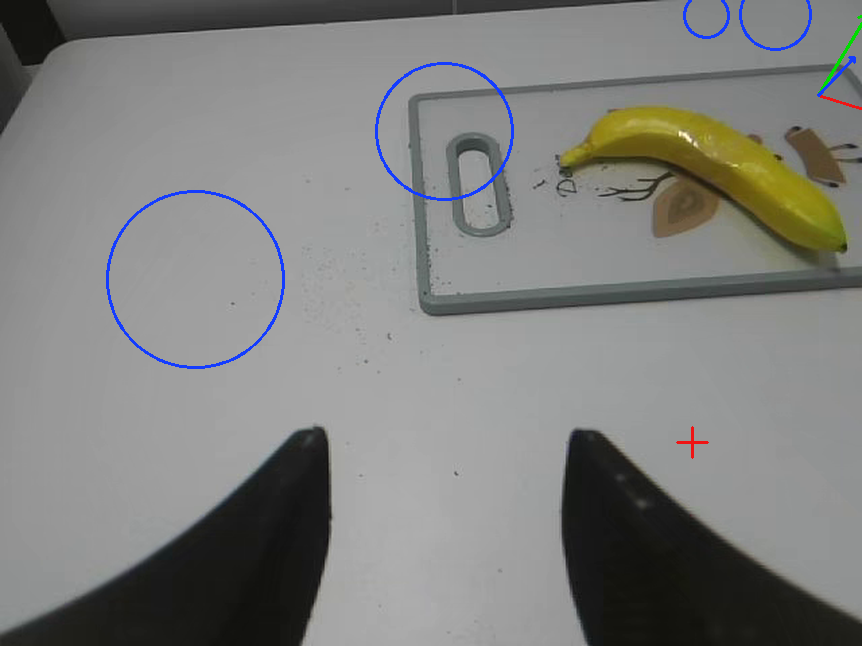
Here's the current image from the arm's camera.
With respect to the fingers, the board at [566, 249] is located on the right.
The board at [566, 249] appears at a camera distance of 0.437 m.
